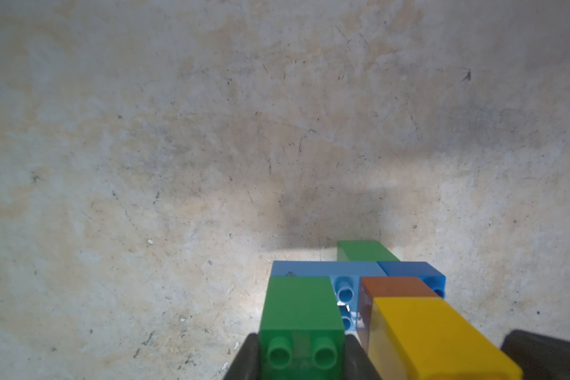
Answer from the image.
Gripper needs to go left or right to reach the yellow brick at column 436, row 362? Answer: right
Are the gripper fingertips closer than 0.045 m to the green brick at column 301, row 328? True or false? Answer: True
